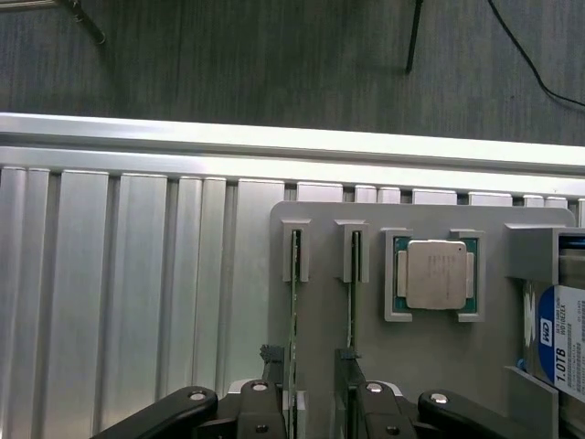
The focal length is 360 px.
The estimated depth of the thin green ram at column 294, row 319 from the camera is 21.6 cm.
Looking at the spot at pixel column 433, row 114 and the spot at pixel column 546, row 348, the one further back is the spot at pixel column 433, row 114.
Going straight from the thin green ram at column 294, row 319 to the spot at pixel column 297, row 22 covers 112.2 cm.
The spot at pixel column 561, row 30 sits 116.1 cm from the camera.
Seen from the camera, the spot at pixel column 192, row 84 lies at a depth of 108.3 cm.
